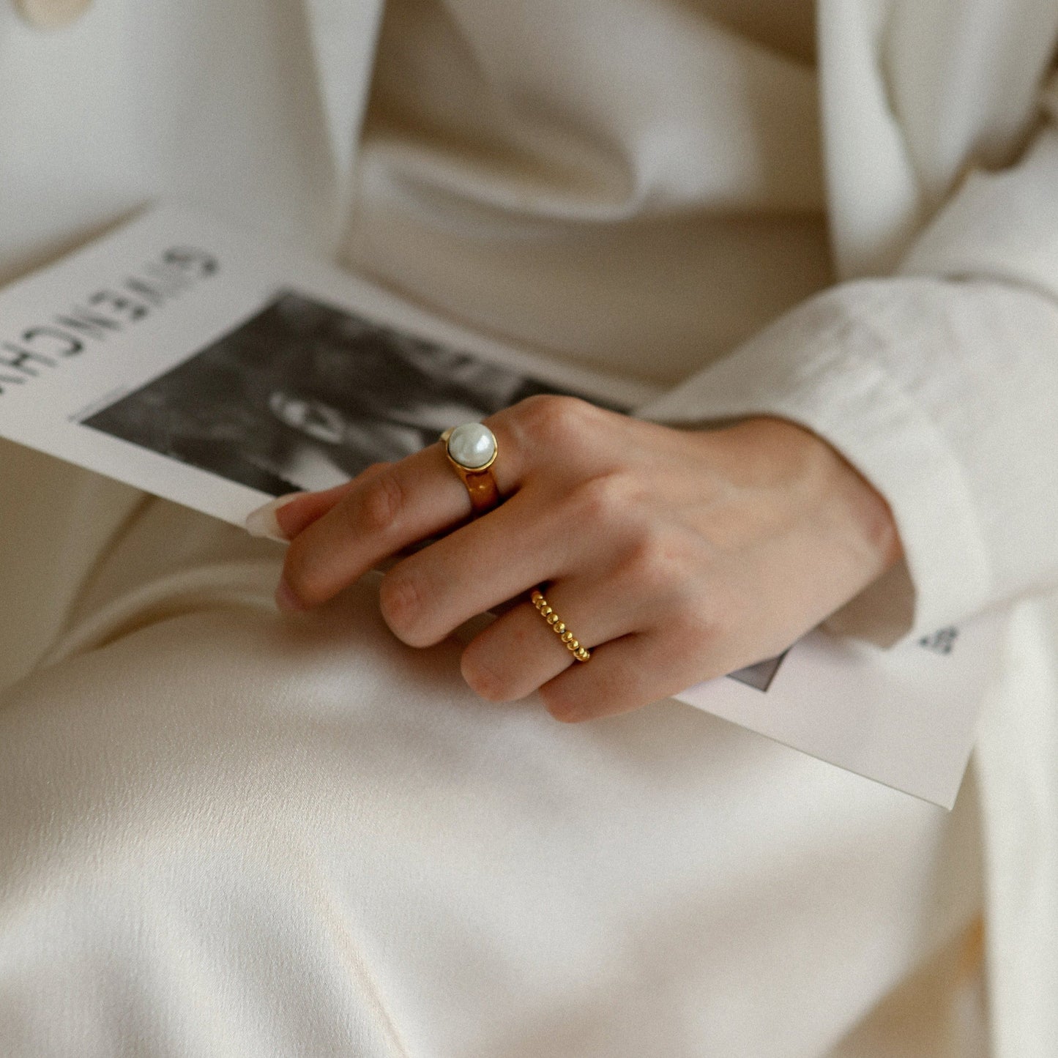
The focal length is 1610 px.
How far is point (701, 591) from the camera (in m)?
0.381
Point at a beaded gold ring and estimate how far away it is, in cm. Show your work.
Position in the image: (559, 627)
Edge pixels: (532, 592), (586, 660)
Span in the image = sqrt((586 - 532)**2 + (660 - 592)**2) = 87 px
True span ~ 2.0 cm
Depth = focal length * true span / span in the image = 1610 * 2.0 / 87 = 37.0 cm
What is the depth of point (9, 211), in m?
0.509
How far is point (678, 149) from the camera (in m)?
0.516
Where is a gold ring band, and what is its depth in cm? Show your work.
Position in the image: (474, 463)
Edge pixels: (463, 423), (487, 510)
Span in the image = sqrt((487 - 463)**2 + (510 - 423)**2) = 90 px
True span ~ 2.1 cm
Depth = focal length * true span / span in the image = 1610 * 2.1 / 90 = 37.6 cm
